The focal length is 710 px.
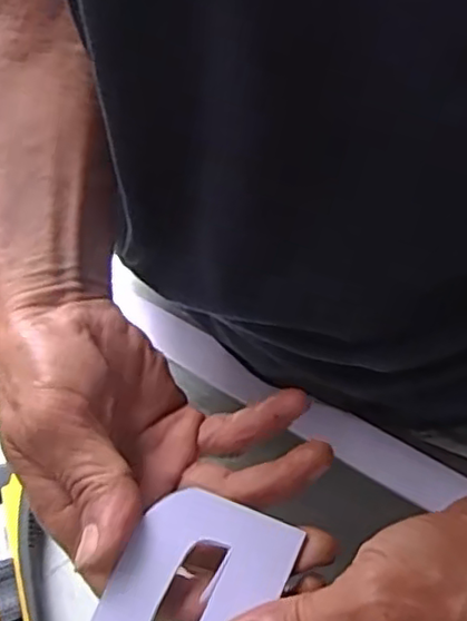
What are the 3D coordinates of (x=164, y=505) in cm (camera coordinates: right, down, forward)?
(-2.5, 7.1, 25.6)

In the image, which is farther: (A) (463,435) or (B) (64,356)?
(A) (463,435)

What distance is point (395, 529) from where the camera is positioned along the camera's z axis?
0.221 m

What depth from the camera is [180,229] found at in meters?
0.302

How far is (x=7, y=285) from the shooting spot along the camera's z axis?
0.306 metres

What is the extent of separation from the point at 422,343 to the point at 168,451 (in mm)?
115

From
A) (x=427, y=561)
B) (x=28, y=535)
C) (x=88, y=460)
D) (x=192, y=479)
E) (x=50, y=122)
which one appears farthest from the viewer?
(x=28, y=535)

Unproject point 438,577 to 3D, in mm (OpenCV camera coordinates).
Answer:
(61, 80, 203)

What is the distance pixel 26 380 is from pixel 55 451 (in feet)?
0.099

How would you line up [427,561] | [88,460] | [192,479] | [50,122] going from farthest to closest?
1. [50,122]
2. [192,479]
3. [88,460]
4. [427,561]

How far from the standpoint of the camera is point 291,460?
263 mm

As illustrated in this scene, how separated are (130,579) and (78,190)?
0.171 m

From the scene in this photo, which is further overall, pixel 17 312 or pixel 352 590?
pixel 17 312

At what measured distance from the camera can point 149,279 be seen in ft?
1.149

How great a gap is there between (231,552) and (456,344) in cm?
12.4

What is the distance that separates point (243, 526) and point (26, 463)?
0.084m

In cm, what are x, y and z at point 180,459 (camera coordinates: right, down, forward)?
(-2.2, 6.3, 29.6)

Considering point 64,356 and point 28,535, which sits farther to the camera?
point 28,535

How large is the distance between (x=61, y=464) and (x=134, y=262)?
0.390 ft

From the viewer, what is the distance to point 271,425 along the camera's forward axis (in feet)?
0.926

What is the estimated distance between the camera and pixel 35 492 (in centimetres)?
26.9

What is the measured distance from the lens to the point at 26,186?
12.60 inches

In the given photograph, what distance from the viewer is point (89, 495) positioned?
9.84 inches
